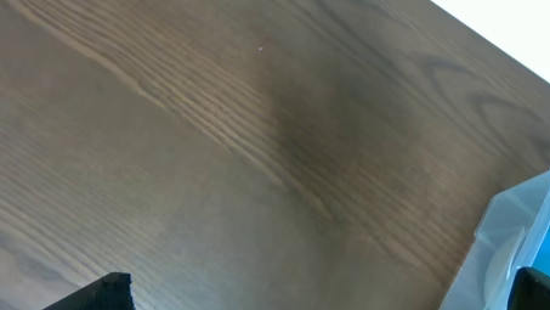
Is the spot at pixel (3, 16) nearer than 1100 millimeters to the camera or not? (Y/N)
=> Y
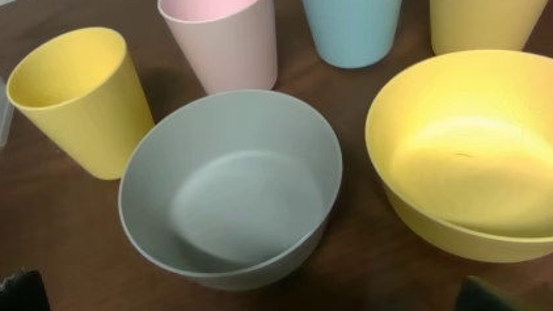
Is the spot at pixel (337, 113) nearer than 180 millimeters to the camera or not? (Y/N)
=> N
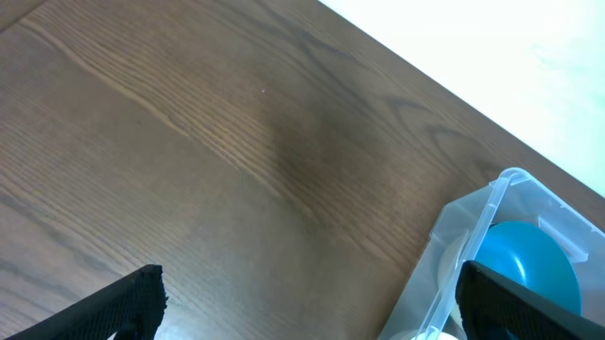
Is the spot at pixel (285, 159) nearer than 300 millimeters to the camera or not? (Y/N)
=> N
